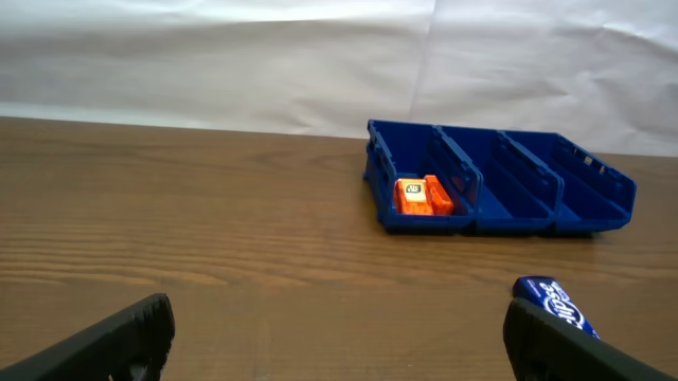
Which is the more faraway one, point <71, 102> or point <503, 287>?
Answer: Point <71, 102>.
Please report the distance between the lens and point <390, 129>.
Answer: Around 48.8 centimetres.
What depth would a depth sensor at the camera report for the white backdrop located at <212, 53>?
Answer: Around 52.1 centimetres.
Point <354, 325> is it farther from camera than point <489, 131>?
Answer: No.
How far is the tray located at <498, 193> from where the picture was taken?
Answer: Around 48.3 centimetres.
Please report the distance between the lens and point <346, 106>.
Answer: Around 58.2 centimetres.
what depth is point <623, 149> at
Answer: Around 68.1 centimetres.
